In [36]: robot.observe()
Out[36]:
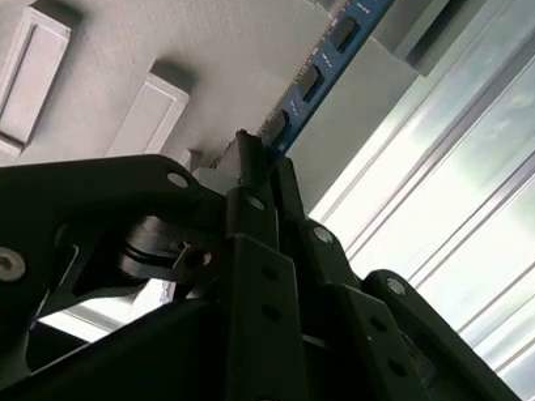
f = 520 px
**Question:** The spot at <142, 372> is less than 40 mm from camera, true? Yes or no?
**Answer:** No

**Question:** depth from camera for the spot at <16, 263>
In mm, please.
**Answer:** 73 mm

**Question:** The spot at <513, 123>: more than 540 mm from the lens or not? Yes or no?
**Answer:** No

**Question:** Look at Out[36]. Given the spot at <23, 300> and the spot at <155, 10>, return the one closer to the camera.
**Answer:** The spot at <23, 300>

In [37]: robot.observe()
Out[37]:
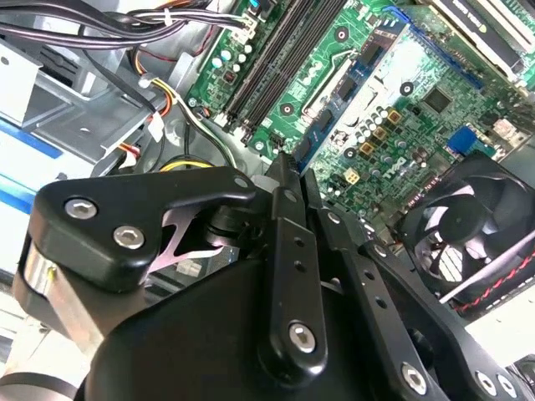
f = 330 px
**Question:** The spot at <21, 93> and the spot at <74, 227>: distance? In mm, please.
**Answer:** 122 mm

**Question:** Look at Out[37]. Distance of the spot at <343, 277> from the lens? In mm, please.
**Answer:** 95 mm

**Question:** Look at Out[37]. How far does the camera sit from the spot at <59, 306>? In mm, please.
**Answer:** 74 mm

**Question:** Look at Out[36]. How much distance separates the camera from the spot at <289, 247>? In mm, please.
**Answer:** 124 mm

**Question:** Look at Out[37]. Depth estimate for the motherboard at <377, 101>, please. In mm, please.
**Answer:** 288 mm

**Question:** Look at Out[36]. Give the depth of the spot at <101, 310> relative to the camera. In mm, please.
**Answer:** 265 mm

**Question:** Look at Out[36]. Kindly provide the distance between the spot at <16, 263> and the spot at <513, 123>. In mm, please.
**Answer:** 208 mm

